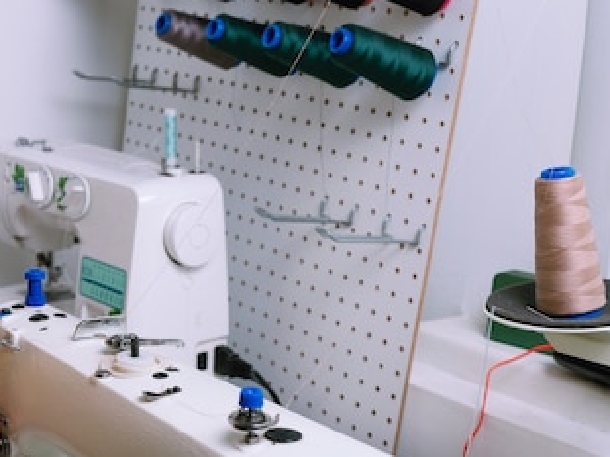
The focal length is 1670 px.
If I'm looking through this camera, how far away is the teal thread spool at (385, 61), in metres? Around 1.933 metres.
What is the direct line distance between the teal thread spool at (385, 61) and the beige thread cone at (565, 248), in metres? Around 0.346 metres.
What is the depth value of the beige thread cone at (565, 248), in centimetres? Around 171.7 centimetres.
